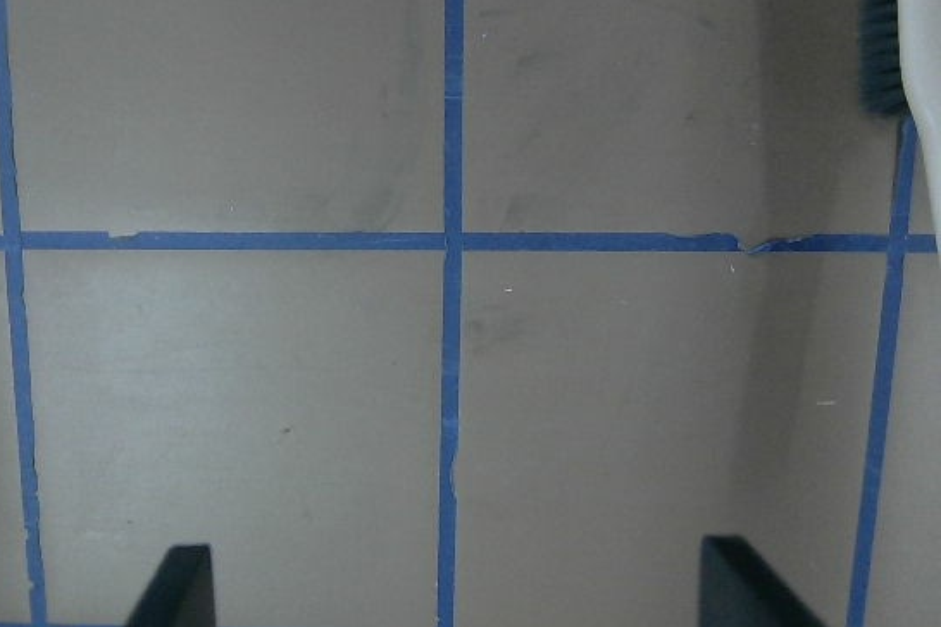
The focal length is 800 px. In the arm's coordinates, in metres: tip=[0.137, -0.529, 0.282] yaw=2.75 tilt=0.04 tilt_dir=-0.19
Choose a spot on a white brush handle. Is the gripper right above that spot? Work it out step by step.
White brush handle: pixel (912, 43)
Going straight down, the gripper lands at: (438, 321)
Gap right in the image ≈ 0.218 m
Gap up in the image ≈ 0.138 m
Image right, in the arm's axes = (cos(yaw), sin(yaw)) = (cos(2.75), sin(2.75)) = (-0.924, 0.382)
Image up, in the arm's axes = (-sin(yaw), cos(yaw)) = (-0.382, -0.924)
Move = gap right · image right + gap up · image up = 0.218 · (-0.924, 0.382) + 0.138 · (-0.382, -0.924) = (-0.254, -0.044) m
Target = tip + move = (0.137, -0.529) + (-0.254, -0.044) = (-0.117, -0.573) m
Distance to move = √((-0.254)² + (-0.044)²) = 0.258 m
Lined up (within 0.02 m)? 0.258 ≥ 0.02, so no
